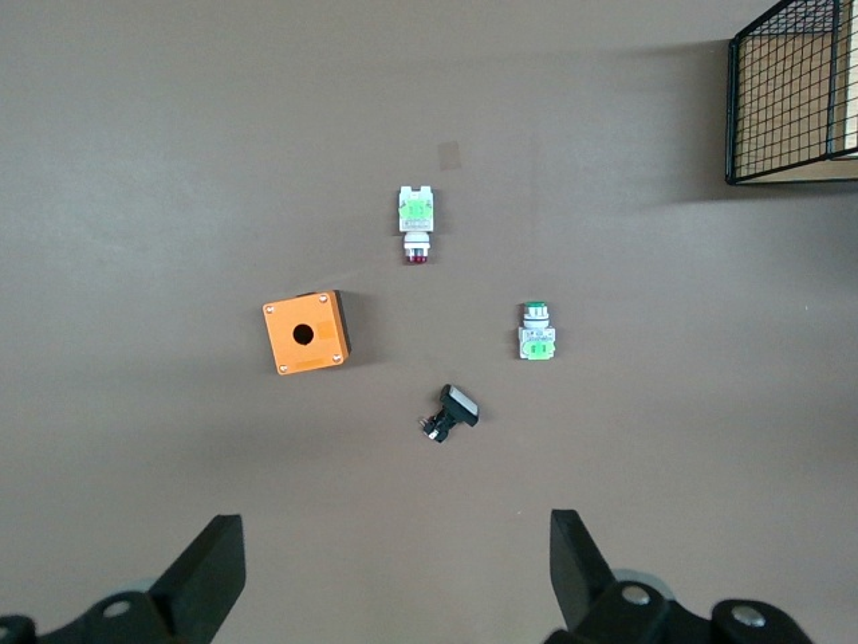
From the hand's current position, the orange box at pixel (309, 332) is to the left.
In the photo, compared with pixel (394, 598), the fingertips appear higher.
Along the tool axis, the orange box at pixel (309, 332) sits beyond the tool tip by 15.3 inches.
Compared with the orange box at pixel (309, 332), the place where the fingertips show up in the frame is lower.
